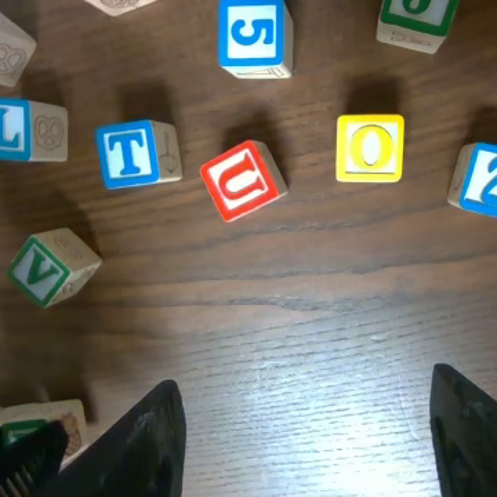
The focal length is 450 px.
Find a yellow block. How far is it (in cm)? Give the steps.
Location: (370, 133)
Opposite edges: (370, 115), (370, 181)
Apparent size = 181 - 115 = 66 px
True size ≈ 2.9 cm
Distance from the camera = focal length × true size / apparent size = 450 × 2.9 / 66 = 19.8 cm
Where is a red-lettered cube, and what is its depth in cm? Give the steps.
Location: (240, 174)
Opposite edges: (228, 150), (258, 209)
Apparent size = √((258 - 228)² + (209 - 150)²) = 66 px
True size ≈ 3.1 cm
Distance from the camera = focal length × true size / apparent size = 450 × 3.1 / 66 = 21.1 cm
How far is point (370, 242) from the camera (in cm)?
24.0
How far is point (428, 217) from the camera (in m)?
0.233
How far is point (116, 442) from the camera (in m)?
0.068
